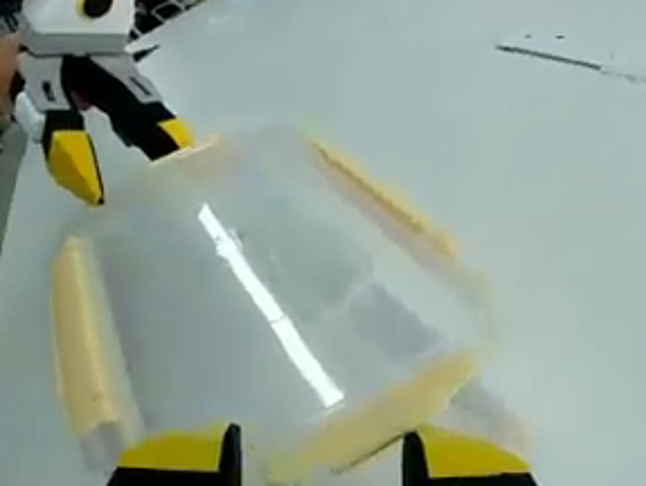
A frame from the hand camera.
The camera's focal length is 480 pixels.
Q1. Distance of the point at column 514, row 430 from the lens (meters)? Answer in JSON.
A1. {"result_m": 0.173}

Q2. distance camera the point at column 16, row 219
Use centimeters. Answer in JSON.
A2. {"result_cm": 61.3}

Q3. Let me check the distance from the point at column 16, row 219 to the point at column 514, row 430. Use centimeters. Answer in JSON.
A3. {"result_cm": 70.7}

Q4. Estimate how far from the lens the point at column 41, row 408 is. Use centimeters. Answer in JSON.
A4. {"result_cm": 28.4}

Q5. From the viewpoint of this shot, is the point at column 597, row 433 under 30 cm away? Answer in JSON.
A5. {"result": true}

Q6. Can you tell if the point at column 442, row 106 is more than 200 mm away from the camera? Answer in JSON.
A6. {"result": true}

